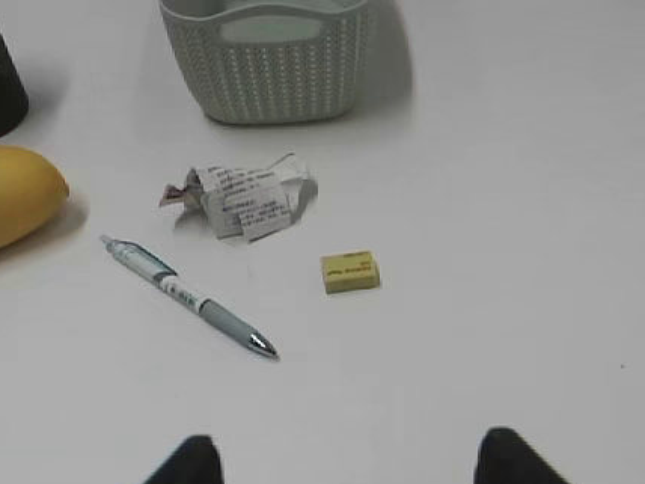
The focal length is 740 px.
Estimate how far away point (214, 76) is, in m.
0.500
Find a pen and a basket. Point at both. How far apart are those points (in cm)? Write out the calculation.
Pen: at (136, 257), depth ≈ 45.5 cm
Basket: at (256, 61), depth ≈ 48.8 cm
Gap across the image ≈ 14.9 cm
Depth gap = 48.8 − 45.5 = 3.3 cm
Distance = √(gap across the image² + depth gap²) = √(14.9² + 3.3²) = 15.3 cm
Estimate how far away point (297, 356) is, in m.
0.415
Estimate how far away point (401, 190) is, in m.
0.499
